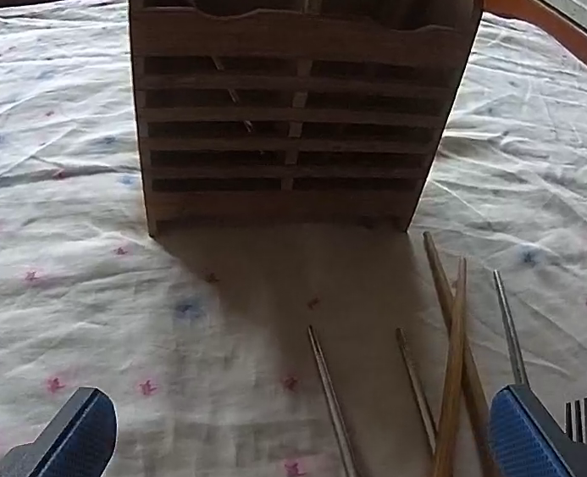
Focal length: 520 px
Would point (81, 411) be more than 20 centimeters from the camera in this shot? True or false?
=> False
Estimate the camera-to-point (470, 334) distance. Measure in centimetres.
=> 23.7
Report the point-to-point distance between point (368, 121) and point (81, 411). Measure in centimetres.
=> 18.0
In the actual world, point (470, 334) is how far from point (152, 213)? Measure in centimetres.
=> 16.5
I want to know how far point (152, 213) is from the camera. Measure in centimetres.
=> 25.1
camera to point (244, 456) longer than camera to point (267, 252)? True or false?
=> False
